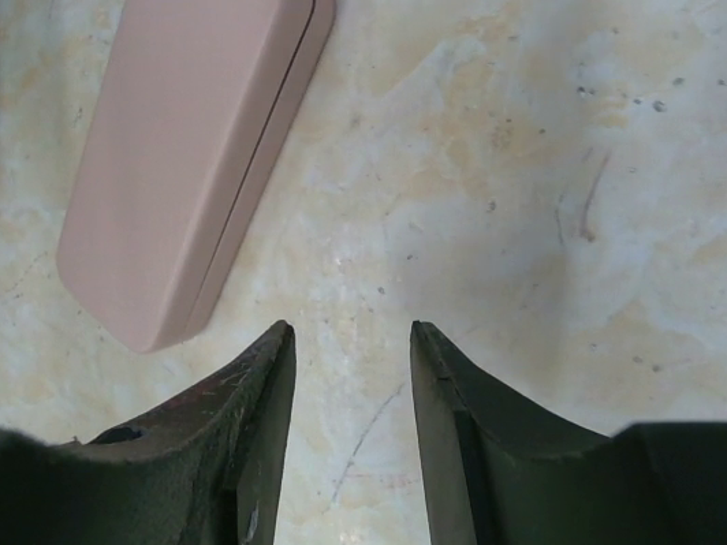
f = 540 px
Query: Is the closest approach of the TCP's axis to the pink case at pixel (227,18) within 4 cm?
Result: No.
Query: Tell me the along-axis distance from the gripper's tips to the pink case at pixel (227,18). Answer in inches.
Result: 3.5
